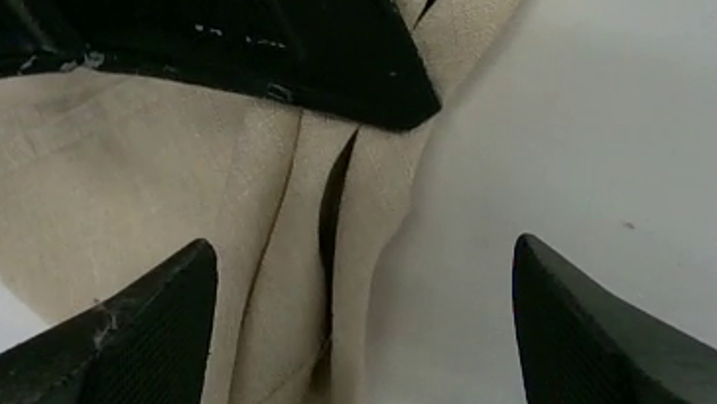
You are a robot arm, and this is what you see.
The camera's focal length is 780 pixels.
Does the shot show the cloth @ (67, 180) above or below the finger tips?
above
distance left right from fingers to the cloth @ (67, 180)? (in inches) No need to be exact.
4 inches to the left
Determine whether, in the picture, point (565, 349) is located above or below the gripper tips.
below
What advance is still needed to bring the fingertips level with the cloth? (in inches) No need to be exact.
3 inches
